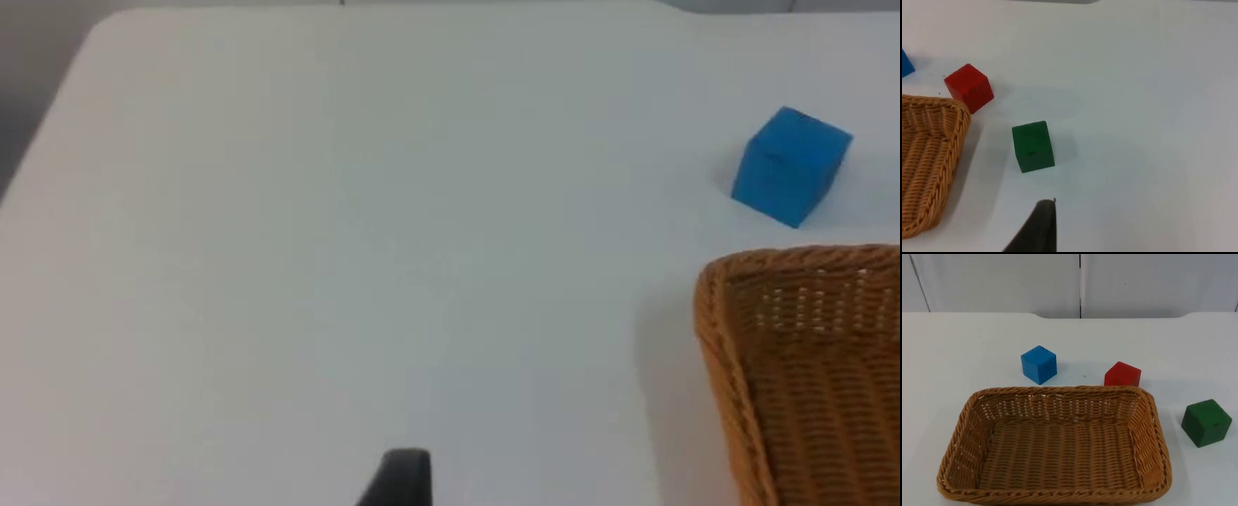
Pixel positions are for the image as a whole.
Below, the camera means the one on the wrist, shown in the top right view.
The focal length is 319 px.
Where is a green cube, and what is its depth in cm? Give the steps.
Position in the image: (1032, 146)
Edges: (1027, 124), (1037, 169)
Size in pixels = sqrt((1037 - 1027)^2 + (169 - 124)^2) = 46 px
True size ≈ 6.6 cm
Distance from the camera = focal length * true size / size in pixels = 319 * 6.6 / 46 = 45.8 cm
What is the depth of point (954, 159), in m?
0.398
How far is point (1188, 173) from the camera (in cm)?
44.4
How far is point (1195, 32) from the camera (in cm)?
60.7
